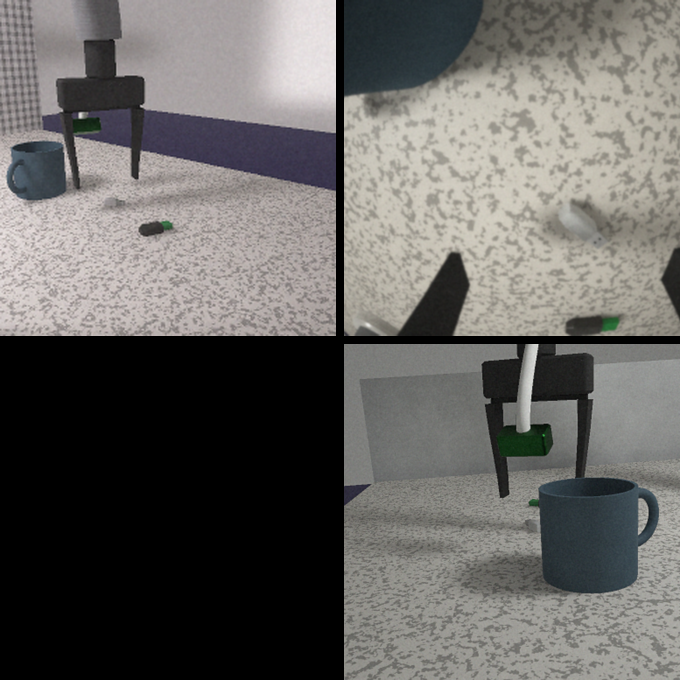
range to the mug seen at (346, 56)	3.9 centimeters
the mug seen at (346, 56)–the plug seen at (581, 225) distance	11.6 centimeters
depth reading for the plug seen at (581, 225)	10.6 centimeters
closer to viewer the surface at (584, 1) vs the surface at (604, 250)	the surface at (584, 1)
3D distance between the surface at (584, 1) and the surface at (670, 308)	25.8 centimeters
